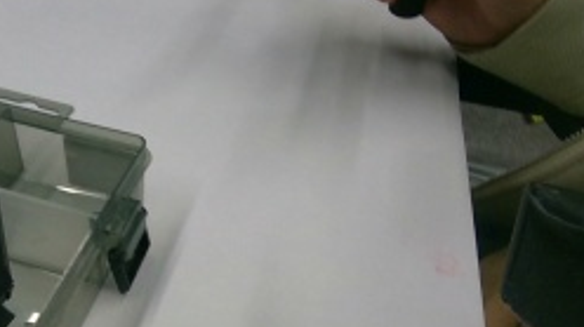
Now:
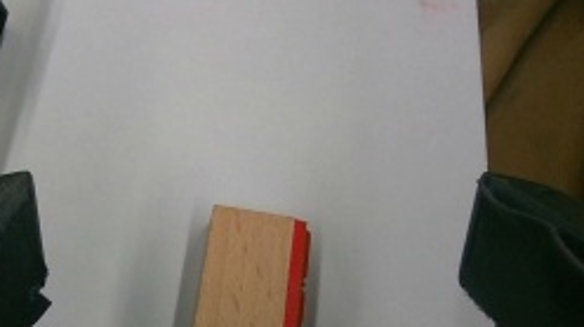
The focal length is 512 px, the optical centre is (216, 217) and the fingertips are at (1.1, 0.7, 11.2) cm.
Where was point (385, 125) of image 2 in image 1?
out of view
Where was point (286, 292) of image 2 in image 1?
out of view
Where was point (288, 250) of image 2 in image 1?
out of view
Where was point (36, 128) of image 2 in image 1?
[156, 322]
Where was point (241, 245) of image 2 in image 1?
out of view
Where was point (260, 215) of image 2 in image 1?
out of view
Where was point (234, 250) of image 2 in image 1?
out of view
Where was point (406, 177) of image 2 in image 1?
out of view
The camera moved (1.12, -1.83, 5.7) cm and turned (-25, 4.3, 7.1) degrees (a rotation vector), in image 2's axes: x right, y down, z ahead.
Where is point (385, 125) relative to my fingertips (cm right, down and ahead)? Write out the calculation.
Match in image 1: out of view, so can't triangulate
Depth by eye ≈ 15.1 cm
Right of the camera = (x - centre x) · depth / focal length = (385 - 216) · 15.1 / 512 = 5.0 cm
Down from the camera = (y - centre y) · depth / focal length = (125 - 217) · 15.1 / 512 = -2.7 cm
From the fingertips = (right, down, depth) - fingertips = (5.0, -2.7, 15.1) - (1.1, 0.7, 11.2) = (3.9, -3.4, 3.9) cm
Would closing now pinch that exact spot? no
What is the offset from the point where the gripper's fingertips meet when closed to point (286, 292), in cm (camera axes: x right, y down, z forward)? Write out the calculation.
Match in image 1: out of view, so can't triangulate
Depth by eye ≈ 11.6 cm
Right of the camera = (x - centre x) · depth / focal length = (286 - 216) · 11.6 / 512 = 1.6 cm
Down from the camera = (y - centre y) · depth / focal length = (292 - 217) · 11.6 / 512 = 1.7 cm
From the fingertips = (right, down, depth) - fingertips = (1.6, 1.7, 11.6) - (1.1, 0.7, 11.2) = (0.5, 1.0, 0.4) cm
Would closing now pinch that exact spot? maybe
